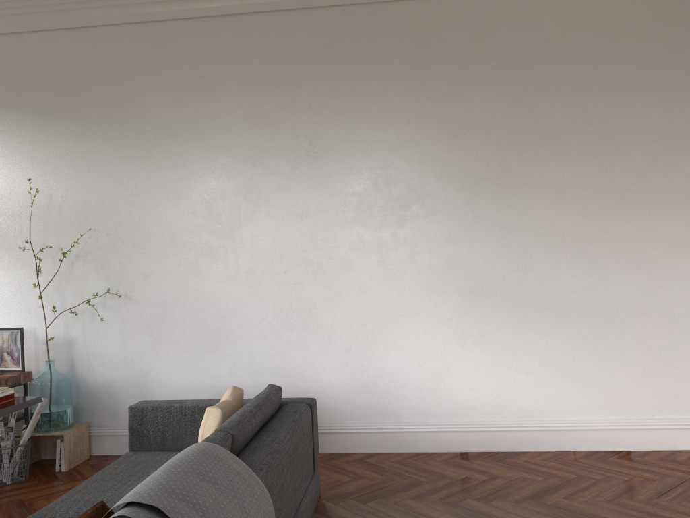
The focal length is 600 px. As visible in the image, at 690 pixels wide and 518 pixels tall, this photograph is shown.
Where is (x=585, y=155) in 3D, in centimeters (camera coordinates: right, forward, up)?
(189, 470, 92)

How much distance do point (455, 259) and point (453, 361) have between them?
0.83 metres

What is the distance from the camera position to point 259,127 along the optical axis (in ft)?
16.3

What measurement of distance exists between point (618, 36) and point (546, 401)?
9.59ft

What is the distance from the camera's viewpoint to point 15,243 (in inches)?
204

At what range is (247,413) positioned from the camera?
304cm

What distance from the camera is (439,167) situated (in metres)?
4.82

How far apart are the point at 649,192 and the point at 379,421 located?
9.16 feet

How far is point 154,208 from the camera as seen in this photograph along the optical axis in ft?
16.6

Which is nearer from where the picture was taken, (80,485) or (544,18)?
(80,485)

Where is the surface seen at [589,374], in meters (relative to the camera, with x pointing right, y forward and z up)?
(1.93, 4.71, -0.81)

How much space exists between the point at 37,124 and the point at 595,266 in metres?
4.81

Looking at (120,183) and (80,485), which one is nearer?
(80,485)

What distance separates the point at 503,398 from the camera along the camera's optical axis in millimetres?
4775

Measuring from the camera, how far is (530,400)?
4753 mm

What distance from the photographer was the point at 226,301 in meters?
5.00

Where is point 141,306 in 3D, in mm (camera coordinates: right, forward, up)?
(-1732, 5076, -293)

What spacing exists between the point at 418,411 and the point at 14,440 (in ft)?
10.5

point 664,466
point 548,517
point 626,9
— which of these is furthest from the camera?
point 626,9

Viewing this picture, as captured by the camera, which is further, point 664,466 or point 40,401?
point 664,466

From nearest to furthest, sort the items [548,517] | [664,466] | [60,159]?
1. [548,517]
2. [664,466]
3. [60,159]

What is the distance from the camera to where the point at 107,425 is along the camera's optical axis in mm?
5109

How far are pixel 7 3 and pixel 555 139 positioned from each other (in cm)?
478
